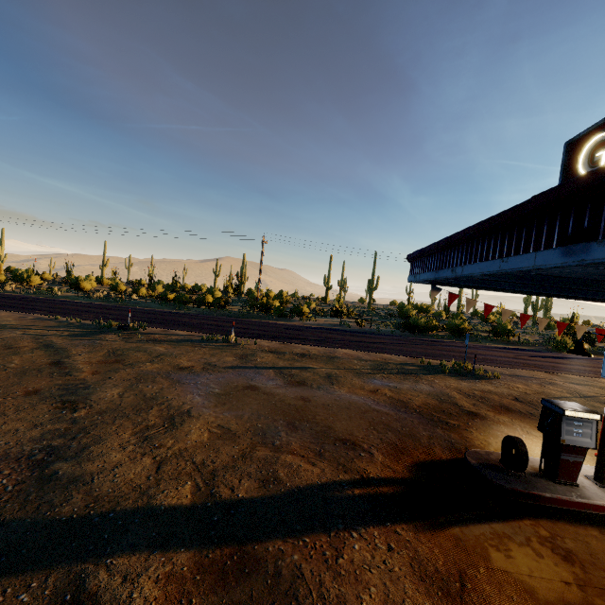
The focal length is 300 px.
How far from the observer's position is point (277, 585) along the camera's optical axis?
3.58 meters

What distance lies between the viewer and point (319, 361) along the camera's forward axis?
14.2 meters

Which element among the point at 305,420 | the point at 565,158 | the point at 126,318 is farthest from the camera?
the point at 126,318

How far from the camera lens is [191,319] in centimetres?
2352

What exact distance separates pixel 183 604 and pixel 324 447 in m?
4.00

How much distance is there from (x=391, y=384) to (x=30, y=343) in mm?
15203

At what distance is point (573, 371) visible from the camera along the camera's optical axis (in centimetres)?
1680

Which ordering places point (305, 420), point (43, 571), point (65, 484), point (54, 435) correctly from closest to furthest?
point (43, 571)
point (65, 484)
point (54, 435)
point (305, 420)

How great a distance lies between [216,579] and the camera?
359 cm

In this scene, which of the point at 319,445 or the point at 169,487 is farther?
the point at 319,445

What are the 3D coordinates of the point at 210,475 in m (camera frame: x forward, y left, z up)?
(5.46, 1.67, -3.12)

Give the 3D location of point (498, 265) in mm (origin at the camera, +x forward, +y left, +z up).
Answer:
(4051, -2627, 500)

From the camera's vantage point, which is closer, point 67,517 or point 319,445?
point 67,517

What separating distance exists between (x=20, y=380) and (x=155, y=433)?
570cm

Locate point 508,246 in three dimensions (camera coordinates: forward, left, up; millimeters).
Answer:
(3920, -2664, 729)

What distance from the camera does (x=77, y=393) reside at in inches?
330

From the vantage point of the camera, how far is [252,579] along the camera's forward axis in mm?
3623

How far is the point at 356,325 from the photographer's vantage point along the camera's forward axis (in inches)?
1146

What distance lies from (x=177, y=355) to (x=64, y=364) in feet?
12.5

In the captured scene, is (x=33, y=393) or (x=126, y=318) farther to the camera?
(x=126, y=318)

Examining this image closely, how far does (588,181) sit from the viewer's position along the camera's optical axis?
262cm

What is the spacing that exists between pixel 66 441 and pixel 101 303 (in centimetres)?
2616

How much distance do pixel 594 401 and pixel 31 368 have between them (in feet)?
68.6
